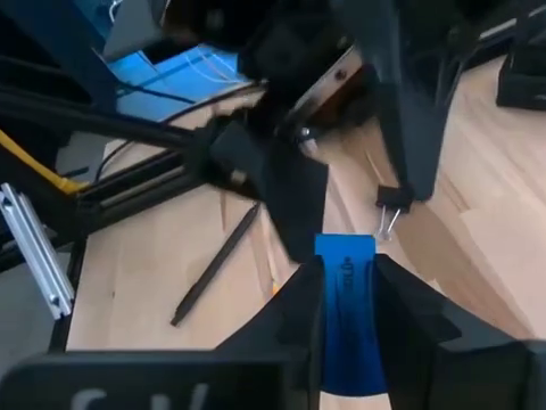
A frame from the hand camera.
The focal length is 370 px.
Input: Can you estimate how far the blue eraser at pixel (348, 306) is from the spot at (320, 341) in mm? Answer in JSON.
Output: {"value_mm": 14}
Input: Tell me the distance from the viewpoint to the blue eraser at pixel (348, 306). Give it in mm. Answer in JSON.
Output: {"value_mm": 94}
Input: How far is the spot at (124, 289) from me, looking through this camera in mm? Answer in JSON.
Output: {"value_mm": 409}
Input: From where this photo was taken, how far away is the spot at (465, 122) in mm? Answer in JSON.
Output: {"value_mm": 354}
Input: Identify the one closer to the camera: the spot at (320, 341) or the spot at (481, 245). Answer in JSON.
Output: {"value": "spot at (320, 341)"}
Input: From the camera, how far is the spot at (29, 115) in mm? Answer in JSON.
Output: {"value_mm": 361}
